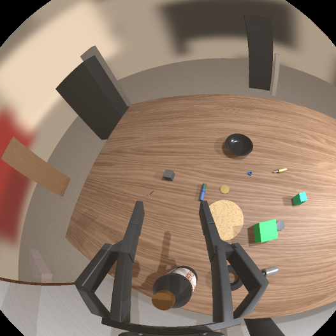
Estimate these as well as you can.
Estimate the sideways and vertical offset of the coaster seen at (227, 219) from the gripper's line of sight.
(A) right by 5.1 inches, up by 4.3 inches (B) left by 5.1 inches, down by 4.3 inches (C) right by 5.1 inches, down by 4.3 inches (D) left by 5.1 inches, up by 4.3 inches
C
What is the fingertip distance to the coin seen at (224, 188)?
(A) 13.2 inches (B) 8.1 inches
B
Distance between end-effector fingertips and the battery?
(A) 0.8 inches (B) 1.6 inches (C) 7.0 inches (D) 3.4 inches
C
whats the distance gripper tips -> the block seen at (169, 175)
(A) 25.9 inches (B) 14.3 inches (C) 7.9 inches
C
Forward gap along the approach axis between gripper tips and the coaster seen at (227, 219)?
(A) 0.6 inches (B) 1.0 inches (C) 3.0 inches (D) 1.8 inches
C
